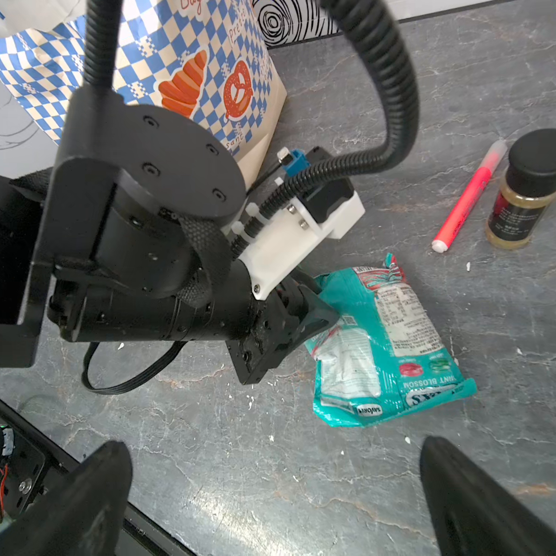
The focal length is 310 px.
> If the end effector travels 20 in straight along where it's pointed, does it stop short of the paper bag at (224, 58)? Return a boolean.
false
> Which side of the fingers is the paper bag at (224, 58) on, and how far over, in inches?
left: 1.7
> Compute the up-down displacement of the paper bag at (224, 58) from the gripper's pointing axis in the tool frame. [inches]
up: 5.0
